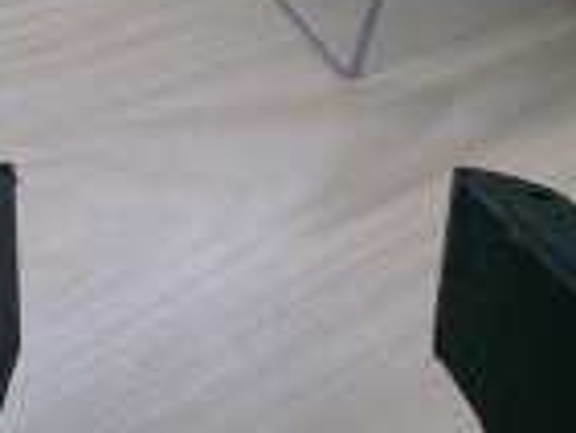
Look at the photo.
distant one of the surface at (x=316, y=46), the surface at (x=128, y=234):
surface at (x=316, y=46)
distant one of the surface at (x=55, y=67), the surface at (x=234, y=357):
surface at (x=55, y=67)
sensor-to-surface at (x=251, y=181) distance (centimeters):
18.5
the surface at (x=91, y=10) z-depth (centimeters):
20.7
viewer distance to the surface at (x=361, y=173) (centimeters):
19.0
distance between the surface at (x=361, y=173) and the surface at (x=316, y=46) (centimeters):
3.8
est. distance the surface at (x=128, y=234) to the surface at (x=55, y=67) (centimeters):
4.8
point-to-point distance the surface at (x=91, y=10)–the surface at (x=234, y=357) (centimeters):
9.6
